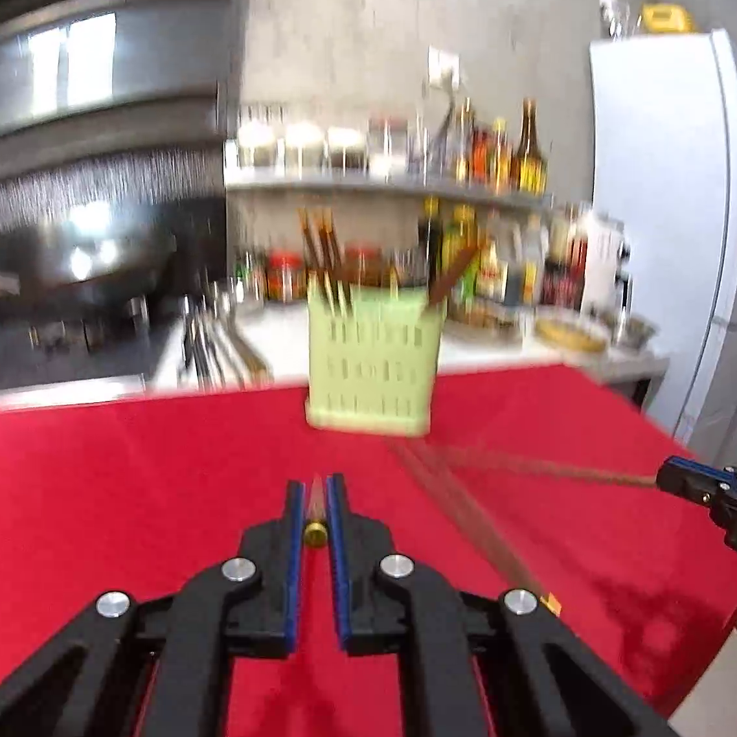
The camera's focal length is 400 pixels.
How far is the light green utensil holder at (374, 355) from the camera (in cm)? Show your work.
Real span ≈ 13.3 cm
Opposite edges: (310, 353), (437, 365)
Span in pixels = sqrt((437 - 310)^2 + (365 - 353)^2) = 128 px
Distance = focal length * real span / span in pixels = 400 * 13.3 / 128 = 41.6 cm
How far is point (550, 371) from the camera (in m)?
0.572
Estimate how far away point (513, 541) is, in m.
0.281
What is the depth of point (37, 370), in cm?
54.4
